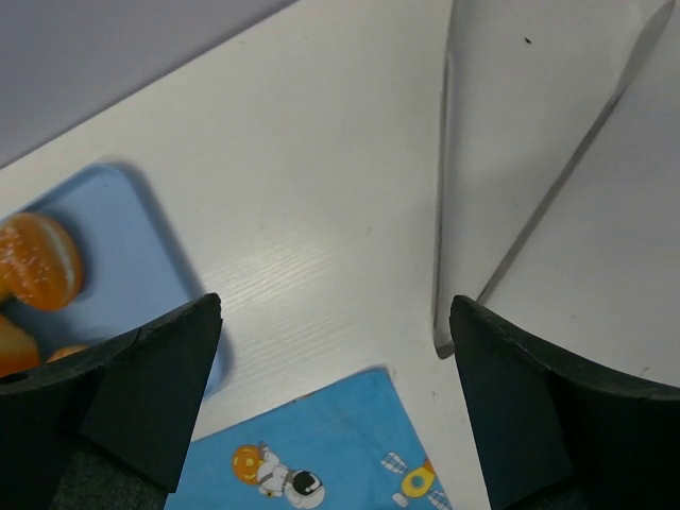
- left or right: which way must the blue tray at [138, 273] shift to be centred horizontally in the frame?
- Right.
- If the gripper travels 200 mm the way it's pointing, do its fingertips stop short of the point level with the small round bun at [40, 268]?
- No.
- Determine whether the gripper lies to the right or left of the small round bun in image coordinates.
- Right.
